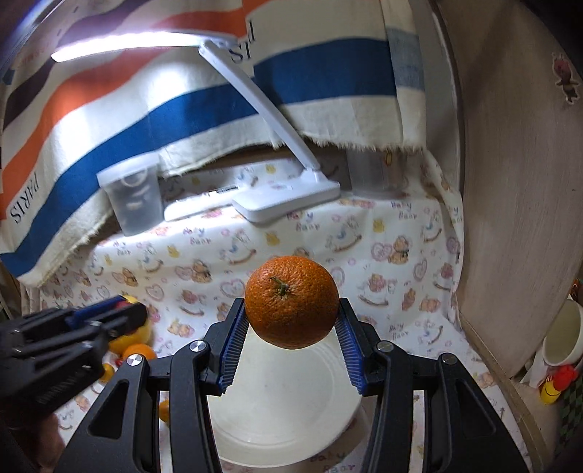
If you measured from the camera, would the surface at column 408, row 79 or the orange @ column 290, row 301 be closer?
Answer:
the orange @ column 290, row 301
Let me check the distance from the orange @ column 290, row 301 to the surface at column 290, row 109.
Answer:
215 mm
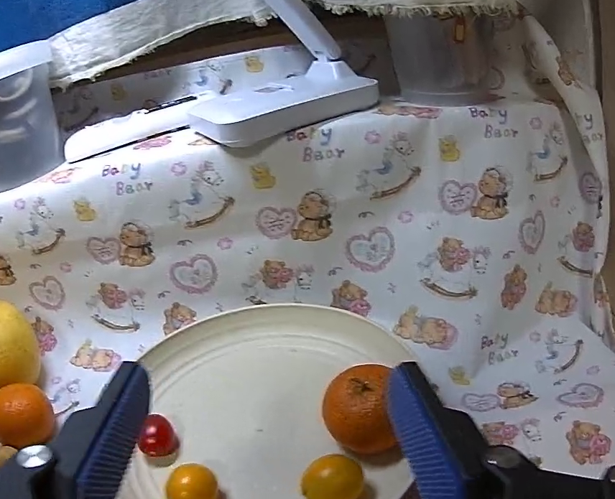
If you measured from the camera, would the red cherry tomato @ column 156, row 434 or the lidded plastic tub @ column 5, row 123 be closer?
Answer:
the red cherry tomato
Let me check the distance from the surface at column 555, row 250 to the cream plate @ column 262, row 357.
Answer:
246 mm
